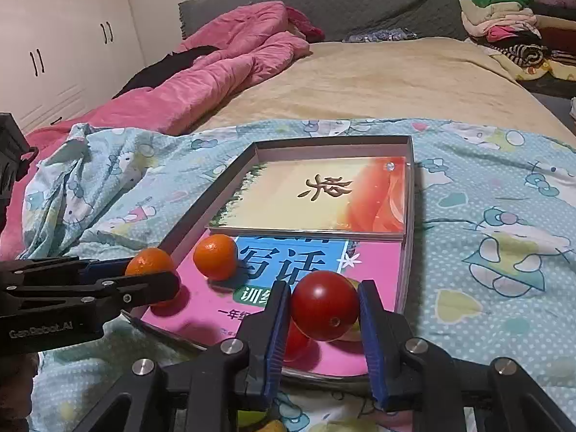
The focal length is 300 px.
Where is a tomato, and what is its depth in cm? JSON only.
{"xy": [324, 302], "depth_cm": 10.7}
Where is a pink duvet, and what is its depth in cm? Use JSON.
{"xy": [252, 40], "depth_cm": 133.6}
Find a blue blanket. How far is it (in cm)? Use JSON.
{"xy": [537, 263], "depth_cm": 19.4}
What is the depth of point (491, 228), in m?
0.237
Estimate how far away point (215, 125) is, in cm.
63.1
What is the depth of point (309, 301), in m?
0.108
